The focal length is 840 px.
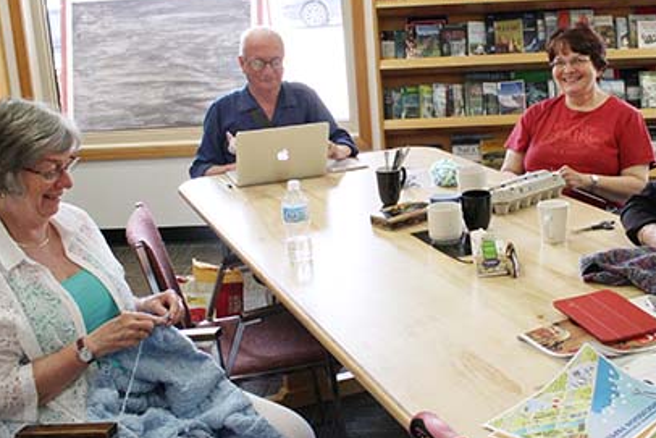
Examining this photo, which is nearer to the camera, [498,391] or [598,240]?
[498,391]

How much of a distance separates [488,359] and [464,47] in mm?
3349

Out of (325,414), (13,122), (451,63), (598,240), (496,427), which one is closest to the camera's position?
(496,427)

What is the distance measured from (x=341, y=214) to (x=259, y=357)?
20.5 inches

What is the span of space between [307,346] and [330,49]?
299 cm

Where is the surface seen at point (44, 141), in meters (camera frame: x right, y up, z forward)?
(-0.57, 0.16, 1.78)

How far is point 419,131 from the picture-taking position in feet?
15.7

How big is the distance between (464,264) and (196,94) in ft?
11.3

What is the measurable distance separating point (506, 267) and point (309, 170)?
1.40 m

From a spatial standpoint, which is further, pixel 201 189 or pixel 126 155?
pixel 126 155

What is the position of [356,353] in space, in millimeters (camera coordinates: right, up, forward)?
(54, -249, 1583)

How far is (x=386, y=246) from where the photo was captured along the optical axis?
2.24m

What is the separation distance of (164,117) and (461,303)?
3.76m

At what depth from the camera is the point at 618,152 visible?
9.73ft

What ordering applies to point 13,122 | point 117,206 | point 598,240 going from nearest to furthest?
point 13,122, point 598,240, point 117,206

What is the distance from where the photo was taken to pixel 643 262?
5.80 ft

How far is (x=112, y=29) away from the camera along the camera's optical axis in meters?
5.19

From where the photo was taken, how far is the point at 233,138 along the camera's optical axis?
10.9 ft

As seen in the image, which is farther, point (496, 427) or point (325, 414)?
point (325, 414)

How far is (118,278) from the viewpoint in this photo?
2.00 metres

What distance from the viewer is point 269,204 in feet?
9.28

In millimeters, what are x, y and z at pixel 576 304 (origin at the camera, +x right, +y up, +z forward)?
(491, -171, 1635)

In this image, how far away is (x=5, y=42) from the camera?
513cm
